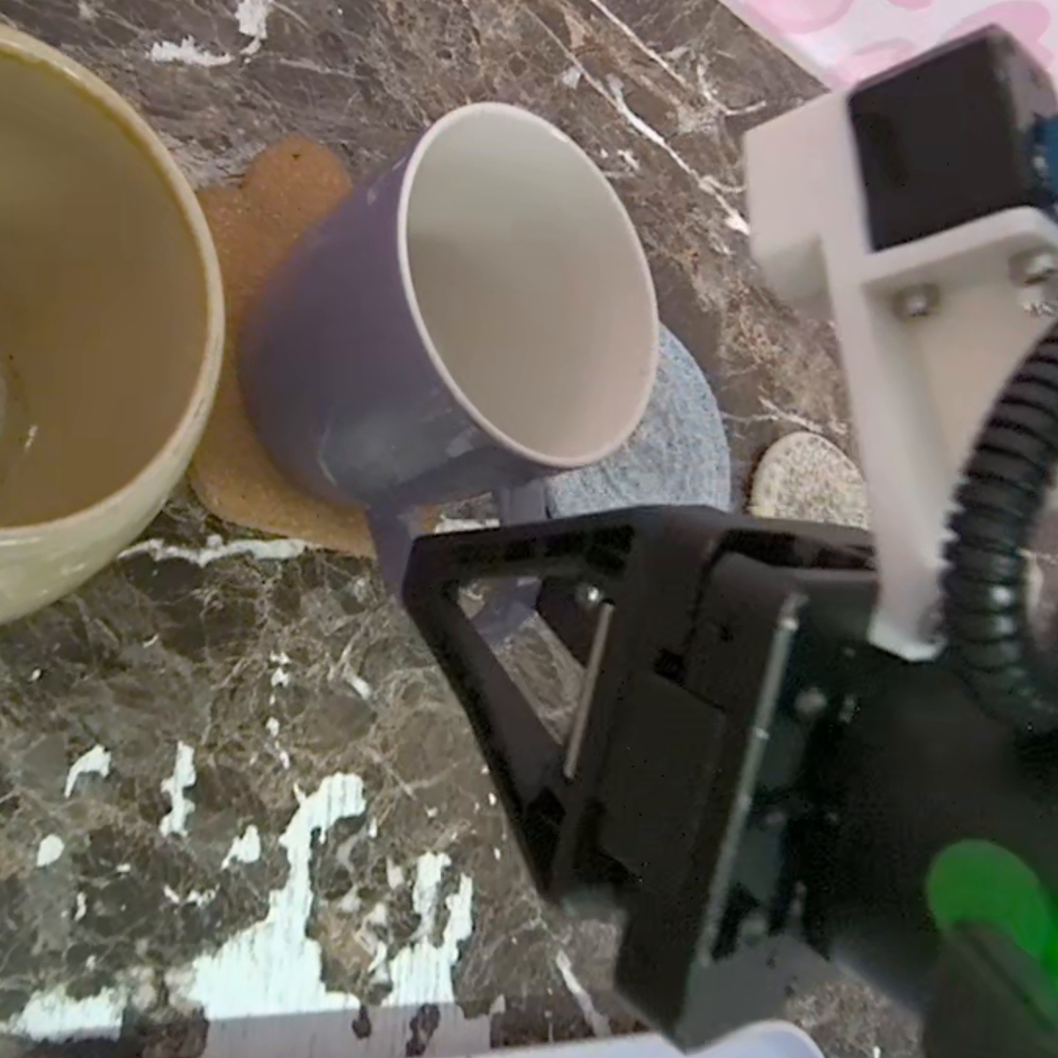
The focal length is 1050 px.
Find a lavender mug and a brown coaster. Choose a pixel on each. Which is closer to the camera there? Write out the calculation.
Lavender mug: pixel (372, 338), depth ≈ 24.6 cm
Brown coaster: pixel (289, 189), depth ≈ 32.8 cm
Depths: 24.6 < 32.8
Closer to the camera: lavender mug
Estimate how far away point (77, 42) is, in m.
0.303
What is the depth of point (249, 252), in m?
0.314
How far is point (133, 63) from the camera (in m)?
0.313
